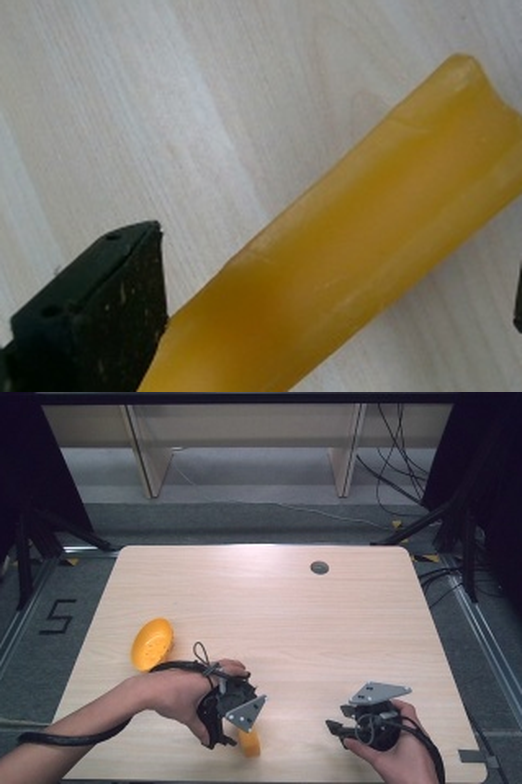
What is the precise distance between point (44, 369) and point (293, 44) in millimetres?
137

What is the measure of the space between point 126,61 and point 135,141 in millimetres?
31

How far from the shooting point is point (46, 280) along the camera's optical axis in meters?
0.20

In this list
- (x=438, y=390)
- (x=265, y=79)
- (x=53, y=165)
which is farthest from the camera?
(x=53, y=165)

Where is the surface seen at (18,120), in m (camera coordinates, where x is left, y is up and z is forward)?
(0.098, 0.031, 0.202)

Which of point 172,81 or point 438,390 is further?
point 172,81

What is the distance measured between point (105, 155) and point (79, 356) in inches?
5.30

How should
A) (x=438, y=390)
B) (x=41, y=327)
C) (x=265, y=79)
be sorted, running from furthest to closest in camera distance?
1. (x=265, y=79)
2. (x=438, y=390)
3. (x=41, y=327)

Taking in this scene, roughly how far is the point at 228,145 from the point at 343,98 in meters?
0.04

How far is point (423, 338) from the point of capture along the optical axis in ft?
0.51

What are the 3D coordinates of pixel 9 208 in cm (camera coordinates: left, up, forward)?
(10.2, -0.6, 20.2)

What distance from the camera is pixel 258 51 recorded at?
6.88 inches

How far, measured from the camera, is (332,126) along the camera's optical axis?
167mm

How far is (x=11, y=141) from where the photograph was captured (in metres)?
0.20

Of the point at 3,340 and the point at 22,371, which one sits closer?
the point at 22,371

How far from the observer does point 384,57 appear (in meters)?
0.16

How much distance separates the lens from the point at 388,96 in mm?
161

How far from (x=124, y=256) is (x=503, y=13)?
144 millimetres

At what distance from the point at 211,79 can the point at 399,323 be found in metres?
0.11

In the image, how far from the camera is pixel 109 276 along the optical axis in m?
0.08

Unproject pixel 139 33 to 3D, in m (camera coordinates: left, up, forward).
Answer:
(0.046, 0.063, 0.188)

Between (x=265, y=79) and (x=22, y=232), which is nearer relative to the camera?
(x=265, y=79)

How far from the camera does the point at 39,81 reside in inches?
7.86
